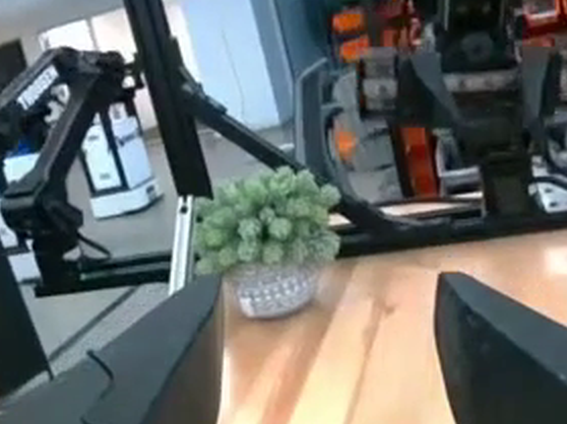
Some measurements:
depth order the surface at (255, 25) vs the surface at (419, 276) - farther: The surface at (255, 25)
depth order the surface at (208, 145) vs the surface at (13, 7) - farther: The surface at (13, 7)
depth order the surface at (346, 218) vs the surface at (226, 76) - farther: The surface at (226, 76)
